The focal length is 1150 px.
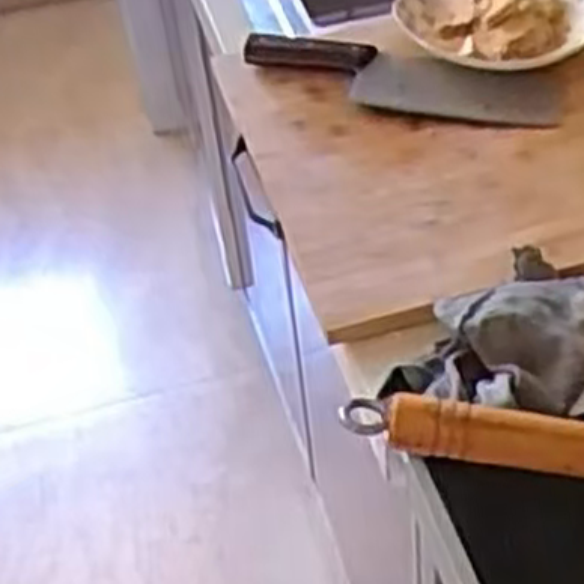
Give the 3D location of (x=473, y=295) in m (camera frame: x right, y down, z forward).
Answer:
(0.130, 0.003, 0.818)

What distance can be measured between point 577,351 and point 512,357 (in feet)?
0.15

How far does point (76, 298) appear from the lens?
84.34 inches

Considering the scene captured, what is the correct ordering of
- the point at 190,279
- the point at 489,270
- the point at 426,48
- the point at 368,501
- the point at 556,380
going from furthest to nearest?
the point at 190,279 > the point at 368,501 > the point at 426,48 > the point at 489,270 > the point at 556,380

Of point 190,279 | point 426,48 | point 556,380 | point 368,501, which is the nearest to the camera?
point 556,380

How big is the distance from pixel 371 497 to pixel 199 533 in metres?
0.33

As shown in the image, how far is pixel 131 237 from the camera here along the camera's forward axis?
217.1 centimetres

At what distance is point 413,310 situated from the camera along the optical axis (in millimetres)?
835

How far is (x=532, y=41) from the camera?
102.4 cm

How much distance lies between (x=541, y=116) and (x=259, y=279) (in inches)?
33.92

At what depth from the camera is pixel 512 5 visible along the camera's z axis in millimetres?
1063

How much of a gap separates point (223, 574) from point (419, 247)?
79.8 cm

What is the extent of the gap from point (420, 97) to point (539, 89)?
10.5 cm

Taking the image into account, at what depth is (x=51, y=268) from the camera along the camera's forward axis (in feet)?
7.22

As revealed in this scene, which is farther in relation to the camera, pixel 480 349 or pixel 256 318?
pixel 256 318

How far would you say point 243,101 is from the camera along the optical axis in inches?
41.00

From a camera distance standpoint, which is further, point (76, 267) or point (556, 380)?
point (76, 267)

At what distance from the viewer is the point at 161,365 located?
1.93 metres

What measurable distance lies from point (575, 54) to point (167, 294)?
1.13 m

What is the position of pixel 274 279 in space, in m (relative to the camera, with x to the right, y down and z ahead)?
(-0.027, -0.020, 1.799)

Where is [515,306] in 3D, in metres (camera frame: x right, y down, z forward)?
(0.159, 0.010, 0.809)

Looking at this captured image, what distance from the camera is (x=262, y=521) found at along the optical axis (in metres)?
1.54

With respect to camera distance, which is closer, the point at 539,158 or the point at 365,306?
the point at 365,306
